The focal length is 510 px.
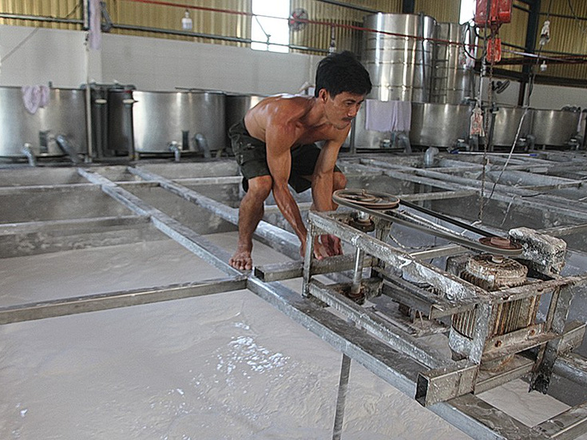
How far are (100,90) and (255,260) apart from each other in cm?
218

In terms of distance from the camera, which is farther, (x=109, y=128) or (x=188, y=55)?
(x=188, y=55)

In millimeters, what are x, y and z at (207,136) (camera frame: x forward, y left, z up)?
(5262, 891, 868)

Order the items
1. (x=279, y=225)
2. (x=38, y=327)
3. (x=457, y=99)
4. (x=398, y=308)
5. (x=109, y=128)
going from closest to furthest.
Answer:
1. (x=398, y=308)
2. (x=38, y=327)
3. (x=279, y=225)
4. (x=109, y=128)
5. (x=457, y=99)

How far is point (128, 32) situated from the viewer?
6218 mm

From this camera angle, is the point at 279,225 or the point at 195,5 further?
the point at 195,5

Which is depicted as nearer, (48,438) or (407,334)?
(407,334)

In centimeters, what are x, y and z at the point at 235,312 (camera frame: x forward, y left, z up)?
(353, 40, -64)

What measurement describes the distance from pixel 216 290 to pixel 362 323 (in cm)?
64

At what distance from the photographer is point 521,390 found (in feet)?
9.32

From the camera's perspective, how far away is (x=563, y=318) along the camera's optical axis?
1.33 meters

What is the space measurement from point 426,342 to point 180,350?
149 centimetres

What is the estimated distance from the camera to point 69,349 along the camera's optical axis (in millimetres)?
2940

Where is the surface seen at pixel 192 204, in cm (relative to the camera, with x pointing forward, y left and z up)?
(517, 102, 15)

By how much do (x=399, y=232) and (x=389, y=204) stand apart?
1.93 metres

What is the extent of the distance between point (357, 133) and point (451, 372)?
5359 millimetres

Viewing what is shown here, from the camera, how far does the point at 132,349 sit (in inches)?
116

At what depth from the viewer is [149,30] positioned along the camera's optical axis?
6.27 m

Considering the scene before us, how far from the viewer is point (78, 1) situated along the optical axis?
5791mm

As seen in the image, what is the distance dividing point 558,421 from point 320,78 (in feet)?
4.75

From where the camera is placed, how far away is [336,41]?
8.04 m

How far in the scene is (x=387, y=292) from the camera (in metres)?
1.88

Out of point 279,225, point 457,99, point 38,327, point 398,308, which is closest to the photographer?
point 398,308
